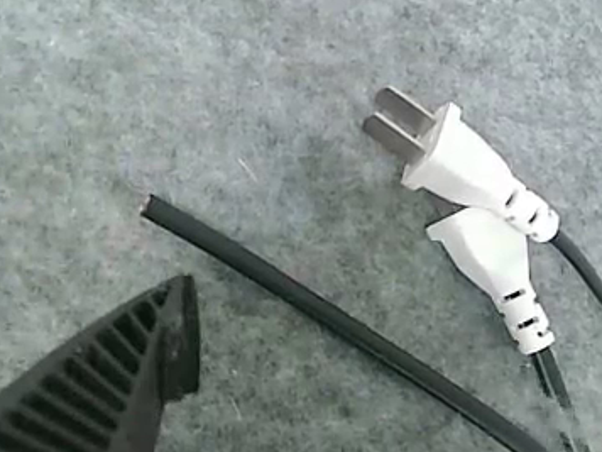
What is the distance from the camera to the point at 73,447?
3.60 inches

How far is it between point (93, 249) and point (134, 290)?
1.2cm

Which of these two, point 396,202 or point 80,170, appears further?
point 396,202

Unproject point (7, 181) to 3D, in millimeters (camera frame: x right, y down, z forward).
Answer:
(-60, -9, 152)

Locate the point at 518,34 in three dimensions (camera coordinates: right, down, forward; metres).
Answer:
(0.060, -0.053, 0.212)

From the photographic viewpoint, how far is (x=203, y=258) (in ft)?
0.533

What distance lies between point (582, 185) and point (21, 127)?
14.2 cm

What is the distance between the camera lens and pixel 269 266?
0.166 meters

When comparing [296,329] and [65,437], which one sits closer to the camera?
[65,437]

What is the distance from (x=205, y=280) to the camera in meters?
0.161

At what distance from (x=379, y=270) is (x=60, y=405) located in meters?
0.095

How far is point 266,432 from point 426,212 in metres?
0.065

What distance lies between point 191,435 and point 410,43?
0.112 meters

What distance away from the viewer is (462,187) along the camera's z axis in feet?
0.554

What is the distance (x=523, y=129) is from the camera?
203 millimetres

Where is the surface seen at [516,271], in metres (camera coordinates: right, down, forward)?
(0.049, 0.010, 0.178)

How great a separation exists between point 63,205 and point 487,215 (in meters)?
0.093

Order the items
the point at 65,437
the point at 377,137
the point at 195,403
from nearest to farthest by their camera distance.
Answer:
the point at 65,437 → the point at 195,403 → the point at 377,137

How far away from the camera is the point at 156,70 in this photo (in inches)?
6.71

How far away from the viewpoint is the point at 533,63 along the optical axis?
0.694 ft

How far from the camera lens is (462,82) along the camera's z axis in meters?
0.201

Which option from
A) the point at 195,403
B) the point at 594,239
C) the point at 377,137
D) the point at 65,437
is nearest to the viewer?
the point at 65,437

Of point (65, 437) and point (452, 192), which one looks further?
point (452, 192)
